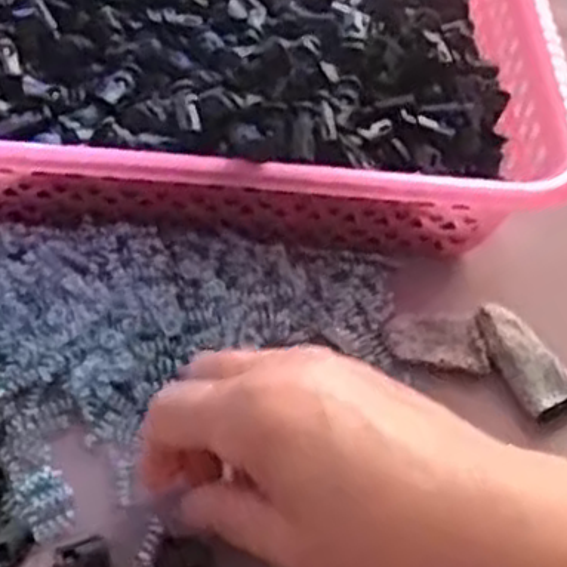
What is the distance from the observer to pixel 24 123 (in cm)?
43.4

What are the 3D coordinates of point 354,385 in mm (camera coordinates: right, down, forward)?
(23, 33, 341)

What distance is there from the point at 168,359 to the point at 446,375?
11.9cm

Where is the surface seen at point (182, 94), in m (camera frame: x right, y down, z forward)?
(-0.042, -0.079, 0.425)

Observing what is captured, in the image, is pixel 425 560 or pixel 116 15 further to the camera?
pixel 116 15

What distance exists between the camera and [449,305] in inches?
18.61

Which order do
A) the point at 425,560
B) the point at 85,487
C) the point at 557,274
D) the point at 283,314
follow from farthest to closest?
the point at 557,274, the point at 283,314, the point at 85,487, the point at 425,560

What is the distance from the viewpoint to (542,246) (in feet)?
1.66

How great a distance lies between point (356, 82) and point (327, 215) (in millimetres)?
66

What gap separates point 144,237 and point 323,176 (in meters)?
0.08

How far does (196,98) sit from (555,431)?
204 mm

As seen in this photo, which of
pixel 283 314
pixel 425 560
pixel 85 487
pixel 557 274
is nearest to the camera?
pixel 425 560

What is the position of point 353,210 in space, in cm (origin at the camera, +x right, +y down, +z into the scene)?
(3.0, -3.1, 44.6)

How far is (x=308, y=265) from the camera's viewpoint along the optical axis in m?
0.47

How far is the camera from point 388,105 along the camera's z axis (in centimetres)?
46.9

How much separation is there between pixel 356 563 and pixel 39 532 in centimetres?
12.5

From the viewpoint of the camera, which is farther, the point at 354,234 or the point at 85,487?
the point at 354,234

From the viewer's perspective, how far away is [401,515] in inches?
12.51

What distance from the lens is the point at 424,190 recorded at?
423mm

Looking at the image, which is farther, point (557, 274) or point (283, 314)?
point (557, 274)

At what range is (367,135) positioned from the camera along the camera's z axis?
46.0cm

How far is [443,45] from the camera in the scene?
496 mm

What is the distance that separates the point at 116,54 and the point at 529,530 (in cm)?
28.1
